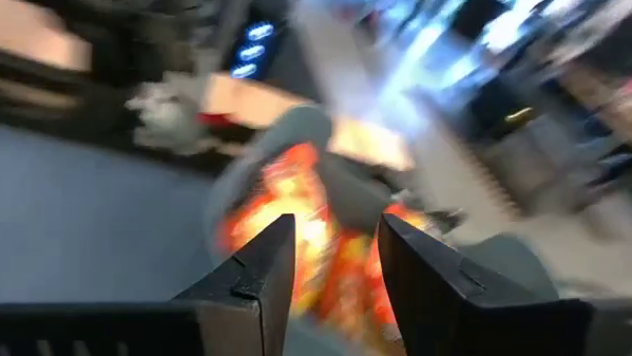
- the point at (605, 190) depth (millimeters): 2695
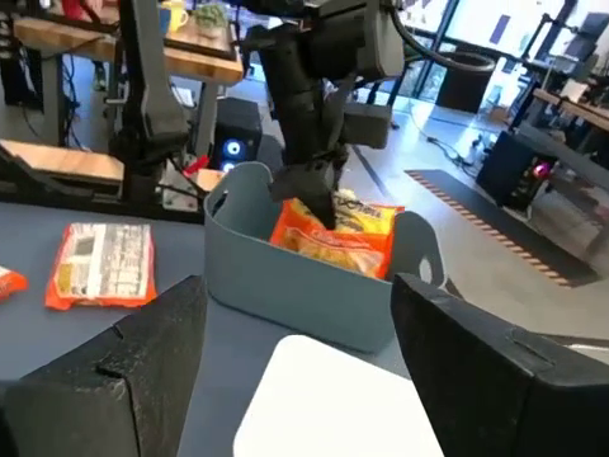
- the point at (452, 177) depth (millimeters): 3469
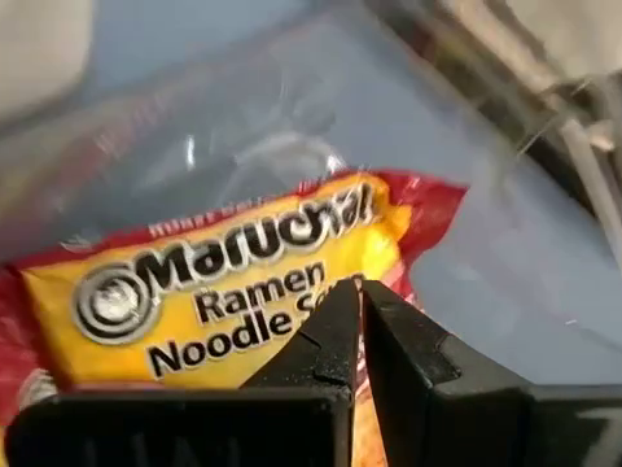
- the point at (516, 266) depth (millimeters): 218
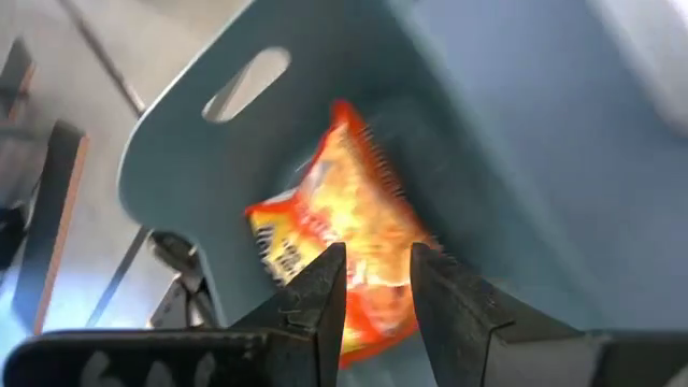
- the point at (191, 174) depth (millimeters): 214
